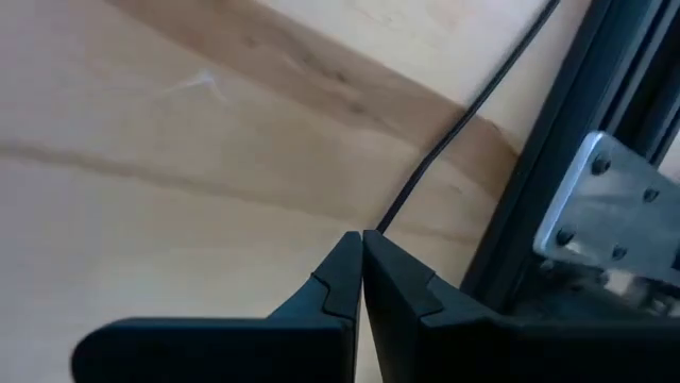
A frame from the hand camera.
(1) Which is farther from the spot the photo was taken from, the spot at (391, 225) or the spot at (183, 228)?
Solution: spot at (391, 225)
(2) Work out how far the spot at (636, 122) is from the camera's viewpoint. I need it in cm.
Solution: 15.3
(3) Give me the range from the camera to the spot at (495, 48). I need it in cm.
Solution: 13.9
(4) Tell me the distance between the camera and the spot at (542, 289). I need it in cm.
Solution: 12.6
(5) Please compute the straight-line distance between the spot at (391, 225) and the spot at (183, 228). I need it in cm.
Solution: 7.6
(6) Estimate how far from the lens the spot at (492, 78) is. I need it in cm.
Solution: 14.4
